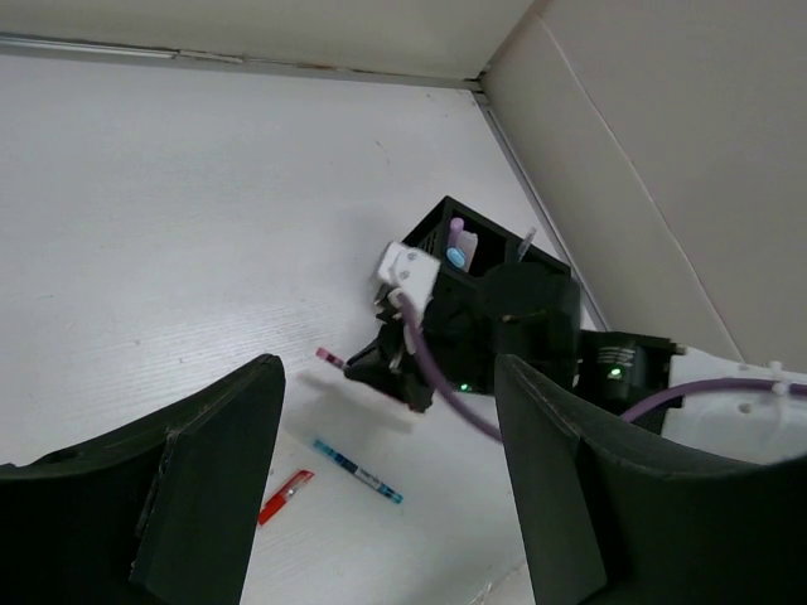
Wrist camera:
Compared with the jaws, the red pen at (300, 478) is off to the left.
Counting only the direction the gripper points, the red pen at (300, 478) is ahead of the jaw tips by nine centimetres.
